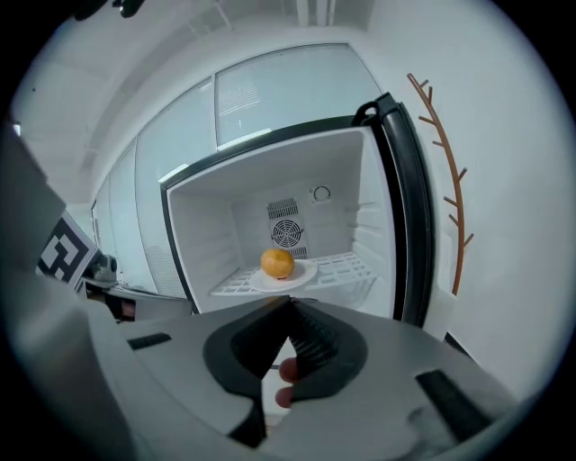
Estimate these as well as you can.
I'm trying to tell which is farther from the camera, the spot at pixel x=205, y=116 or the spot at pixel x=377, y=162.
the spot at pixel x=205, y=116

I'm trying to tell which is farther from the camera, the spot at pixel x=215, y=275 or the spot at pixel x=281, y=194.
the spot at pixel x=281, y=194

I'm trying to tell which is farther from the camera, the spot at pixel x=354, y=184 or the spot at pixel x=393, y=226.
the spot at pixel x=354, y=184

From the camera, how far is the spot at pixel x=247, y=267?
about 421 mm

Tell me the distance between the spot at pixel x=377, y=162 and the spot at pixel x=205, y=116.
about 1109 mm

